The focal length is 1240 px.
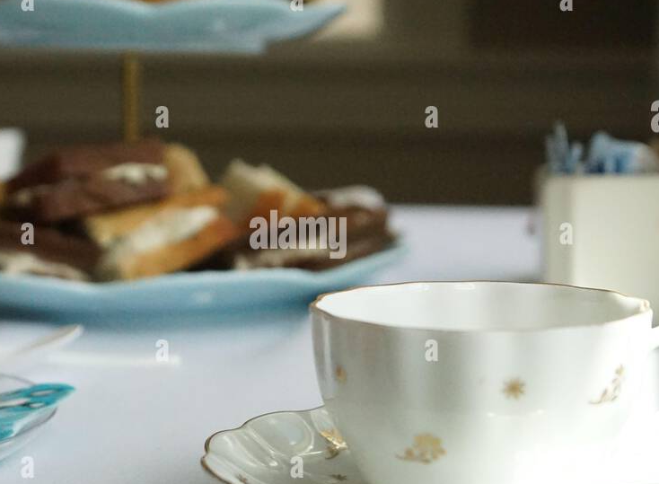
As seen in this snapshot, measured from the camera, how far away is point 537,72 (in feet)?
8.42

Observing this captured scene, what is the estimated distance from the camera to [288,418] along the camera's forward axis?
0.47 meters

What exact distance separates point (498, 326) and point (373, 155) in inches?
88.7

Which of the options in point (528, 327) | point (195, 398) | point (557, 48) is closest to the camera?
point (528, 327)

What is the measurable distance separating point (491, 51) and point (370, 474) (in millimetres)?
2281

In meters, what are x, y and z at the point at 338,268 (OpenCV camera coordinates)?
(0.01, 0.02, 0.84)

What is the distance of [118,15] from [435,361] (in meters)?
0.46

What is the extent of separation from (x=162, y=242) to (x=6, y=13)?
0.60ft

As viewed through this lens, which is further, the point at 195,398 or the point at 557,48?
the point at 557,48

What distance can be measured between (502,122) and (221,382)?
6.71 ft

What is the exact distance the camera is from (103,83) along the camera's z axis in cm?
277

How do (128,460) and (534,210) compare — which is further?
(534,210)

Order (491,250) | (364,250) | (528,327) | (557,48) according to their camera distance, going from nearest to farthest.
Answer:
(528,327) < (364,250) < (491,250) < (557,48)

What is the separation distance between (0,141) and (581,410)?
1.12 meters

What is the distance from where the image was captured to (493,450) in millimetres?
365

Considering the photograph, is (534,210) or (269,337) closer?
(269,337)

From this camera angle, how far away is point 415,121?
2.65 metres

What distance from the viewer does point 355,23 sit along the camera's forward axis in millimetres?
2696

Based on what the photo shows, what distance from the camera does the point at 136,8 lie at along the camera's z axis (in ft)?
2.43

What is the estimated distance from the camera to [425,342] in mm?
364

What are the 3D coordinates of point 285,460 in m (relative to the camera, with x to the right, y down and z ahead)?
(-0.02, 0.08, 0.44)

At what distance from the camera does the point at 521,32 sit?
2590mm

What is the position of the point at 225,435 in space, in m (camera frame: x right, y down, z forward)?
(-0.04, 0.07, 0.44)
